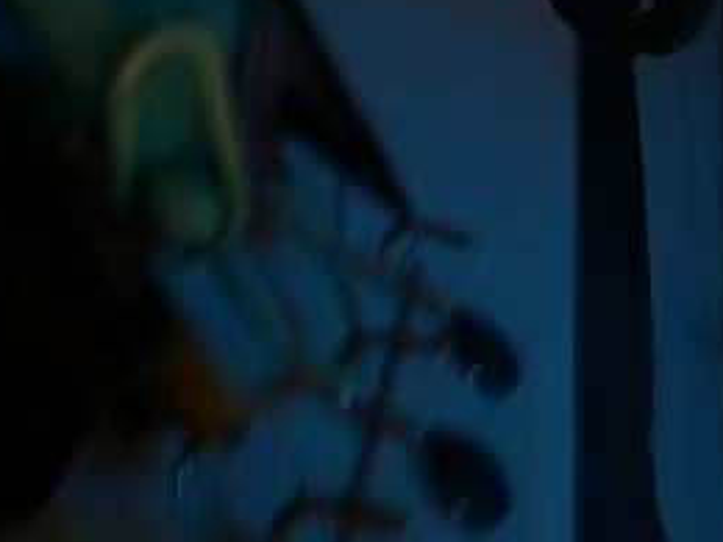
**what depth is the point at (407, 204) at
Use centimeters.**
About 25.1 centimeters.

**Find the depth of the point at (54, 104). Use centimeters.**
It's about 14.7 centimeters away.

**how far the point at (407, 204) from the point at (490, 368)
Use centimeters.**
The distance is about 4.2 centimeters.

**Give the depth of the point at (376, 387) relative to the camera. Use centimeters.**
I'd say 20.0 centimeters.

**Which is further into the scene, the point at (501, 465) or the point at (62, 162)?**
Farther: the point at (501, 465)

